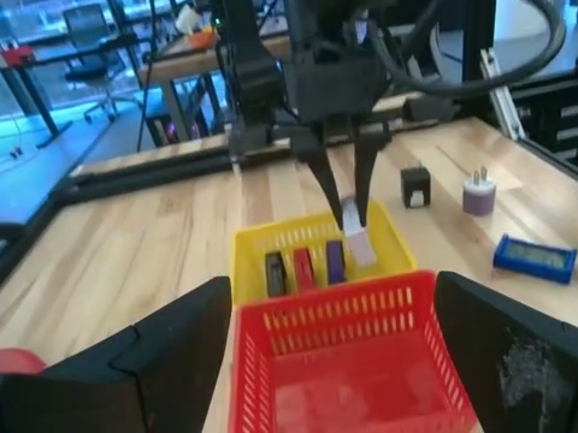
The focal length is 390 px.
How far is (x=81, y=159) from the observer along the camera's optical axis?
3480 mm

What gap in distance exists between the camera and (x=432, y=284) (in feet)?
0.938

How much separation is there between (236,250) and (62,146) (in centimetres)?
427.5

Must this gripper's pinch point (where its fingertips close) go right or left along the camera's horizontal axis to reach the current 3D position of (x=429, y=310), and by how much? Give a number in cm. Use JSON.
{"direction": "right", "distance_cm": 9.3}

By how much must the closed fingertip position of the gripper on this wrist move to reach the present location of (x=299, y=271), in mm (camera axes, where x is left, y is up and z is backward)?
(4, -30, -247)

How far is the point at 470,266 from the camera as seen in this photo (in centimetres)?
36.8

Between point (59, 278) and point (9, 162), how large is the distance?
4130 millimetres

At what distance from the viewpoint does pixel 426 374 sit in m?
0.282

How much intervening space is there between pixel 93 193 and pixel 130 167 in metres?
0.083

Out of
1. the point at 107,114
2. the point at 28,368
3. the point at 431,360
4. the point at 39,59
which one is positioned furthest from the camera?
the point at 107,114

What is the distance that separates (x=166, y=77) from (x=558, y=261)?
71.35 inches

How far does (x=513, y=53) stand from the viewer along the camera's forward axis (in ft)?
10.700

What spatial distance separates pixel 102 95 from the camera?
4.592 m

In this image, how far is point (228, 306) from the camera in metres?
0.101

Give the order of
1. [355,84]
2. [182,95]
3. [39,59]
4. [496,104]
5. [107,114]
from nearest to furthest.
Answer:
[355,84] → [496,104] → [182,95] → [39,59] → [107,114]

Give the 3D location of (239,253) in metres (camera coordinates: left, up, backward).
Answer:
(0.047, -0.035, -0.373)

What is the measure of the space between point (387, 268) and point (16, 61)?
463.2 cm

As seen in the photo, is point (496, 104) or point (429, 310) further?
point (496, 104)

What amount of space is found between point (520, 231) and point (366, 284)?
0.210m

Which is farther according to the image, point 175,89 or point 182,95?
point 182,95

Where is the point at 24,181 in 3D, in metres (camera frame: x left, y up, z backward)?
(2.214, 0.297, -3.320)

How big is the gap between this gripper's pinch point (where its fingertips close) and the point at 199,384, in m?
0.045

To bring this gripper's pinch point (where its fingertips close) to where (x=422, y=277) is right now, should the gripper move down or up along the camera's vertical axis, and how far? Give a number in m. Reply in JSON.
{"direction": "down", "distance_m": 0.026}

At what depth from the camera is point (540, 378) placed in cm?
6.5

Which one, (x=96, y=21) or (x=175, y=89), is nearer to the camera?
(x=175, y=89)

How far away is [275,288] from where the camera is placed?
1.135ft

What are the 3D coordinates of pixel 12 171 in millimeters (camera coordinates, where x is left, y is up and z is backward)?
(2507, 410, -3597)
